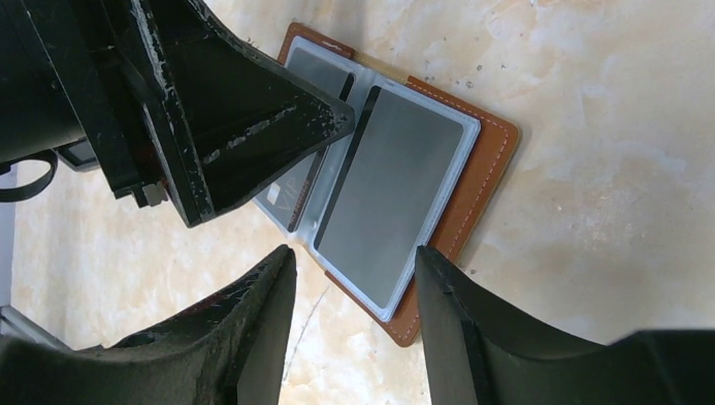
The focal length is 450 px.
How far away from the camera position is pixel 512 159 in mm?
169

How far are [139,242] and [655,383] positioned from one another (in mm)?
412

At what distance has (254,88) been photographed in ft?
0.525

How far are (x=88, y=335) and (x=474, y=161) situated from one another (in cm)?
46.3

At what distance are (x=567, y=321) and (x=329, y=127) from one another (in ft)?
0.388

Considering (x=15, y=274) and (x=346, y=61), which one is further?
(x=15, y=274)

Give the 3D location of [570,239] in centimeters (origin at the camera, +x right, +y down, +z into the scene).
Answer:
(7.5, 1.3, 15.4)

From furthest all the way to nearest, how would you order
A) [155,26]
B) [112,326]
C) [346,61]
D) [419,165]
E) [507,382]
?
[112,326] > [346,61] > [419,165] > [155,26] > [507,382]

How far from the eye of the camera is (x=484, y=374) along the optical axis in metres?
0.068

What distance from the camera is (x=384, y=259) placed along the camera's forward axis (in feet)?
0.640

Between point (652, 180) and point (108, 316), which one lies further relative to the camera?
point (108, 316)

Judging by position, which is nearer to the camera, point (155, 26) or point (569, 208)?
point (155, 26)

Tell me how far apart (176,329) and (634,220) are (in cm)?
13.7

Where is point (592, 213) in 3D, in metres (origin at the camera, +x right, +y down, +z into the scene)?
(0.080, 0.004, 0.149)

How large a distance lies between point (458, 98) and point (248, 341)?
12.8 centimetres

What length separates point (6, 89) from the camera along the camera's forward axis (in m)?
0.131

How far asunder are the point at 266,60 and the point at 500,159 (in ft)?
0.301

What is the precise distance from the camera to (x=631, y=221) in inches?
5.57

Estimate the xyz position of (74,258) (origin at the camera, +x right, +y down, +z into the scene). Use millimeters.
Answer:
(-313, 62, 500)

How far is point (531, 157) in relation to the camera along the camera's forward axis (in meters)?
0.164

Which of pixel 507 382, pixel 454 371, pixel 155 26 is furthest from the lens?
pixel 155 26

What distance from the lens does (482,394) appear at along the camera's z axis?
0.227 feet

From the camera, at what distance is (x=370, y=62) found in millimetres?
217
